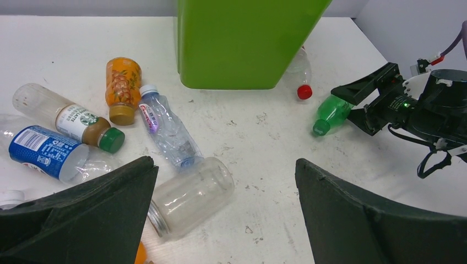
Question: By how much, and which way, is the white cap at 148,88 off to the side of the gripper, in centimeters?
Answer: For the white cap at 148,88: 15.1 centimeters left.

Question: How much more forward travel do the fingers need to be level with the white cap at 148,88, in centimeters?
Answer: 25.7 centimeters from the fingertips.

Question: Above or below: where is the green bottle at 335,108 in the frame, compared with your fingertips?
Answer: In the frame, the green bottle at 335,108 is above the fingertips.

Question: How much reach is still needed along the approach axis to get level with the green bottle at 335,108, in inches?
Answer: 11.2 inches in the pointing direction.

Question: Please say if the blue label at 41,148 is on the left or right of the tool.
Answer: Should be left.

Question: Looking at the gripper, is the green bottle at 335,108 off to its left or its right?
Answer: Right, judging by the image.

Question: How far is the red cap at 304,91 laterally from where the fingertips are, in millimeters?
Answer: From here, 161 millimeters right.

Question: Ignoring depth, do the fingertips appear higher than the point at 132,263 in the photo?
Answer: Yes.

